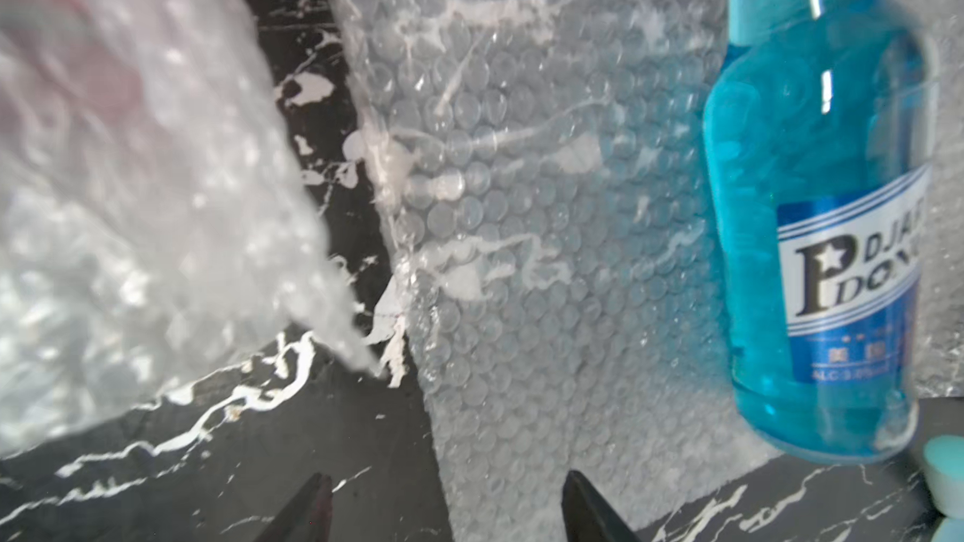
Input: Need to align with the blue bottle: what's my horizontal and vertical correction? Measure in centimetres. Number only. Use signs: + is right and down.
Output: +10.7, -8.6
